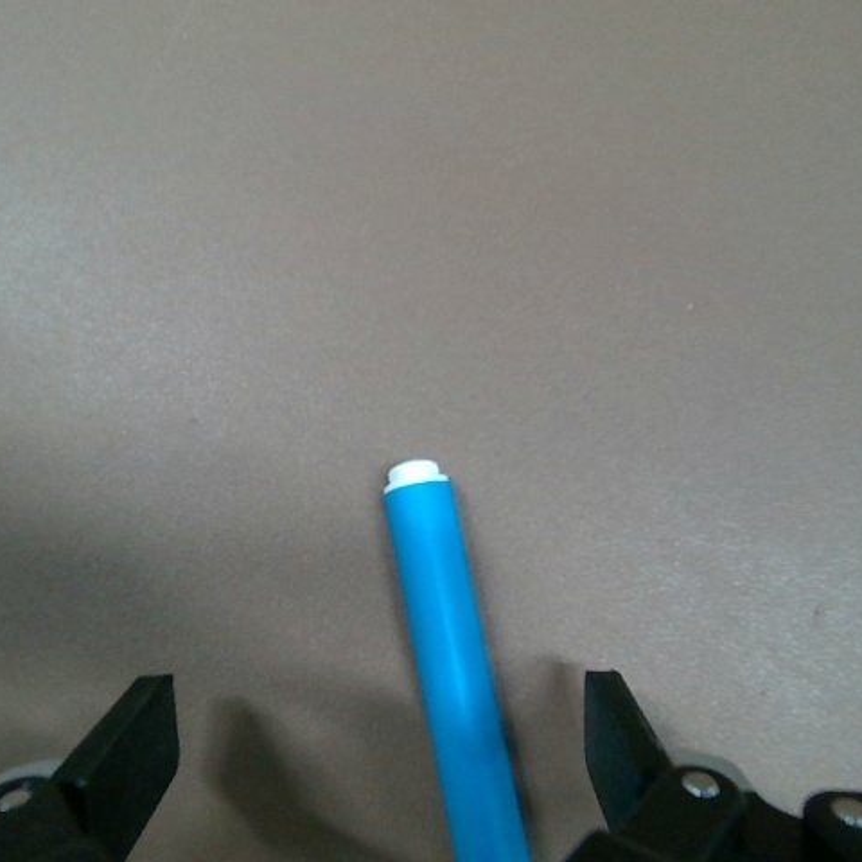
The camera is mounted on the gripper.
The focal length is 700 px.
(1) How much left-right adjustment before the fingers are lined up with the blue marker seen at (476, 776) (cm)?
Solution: 2.1 cm right
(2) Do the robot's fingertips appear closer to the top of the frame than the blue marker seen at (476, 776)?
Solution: yes
